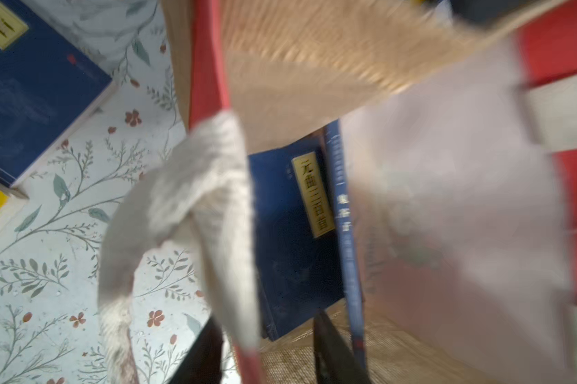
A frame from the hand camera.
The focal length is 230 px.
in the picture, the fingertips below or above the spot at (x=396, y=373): above
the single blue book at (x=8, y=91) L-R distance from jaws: 0.23 m left
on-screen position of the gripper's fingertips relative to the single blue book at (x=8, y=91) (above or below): below
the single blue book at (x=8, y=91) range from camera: 0.21 m
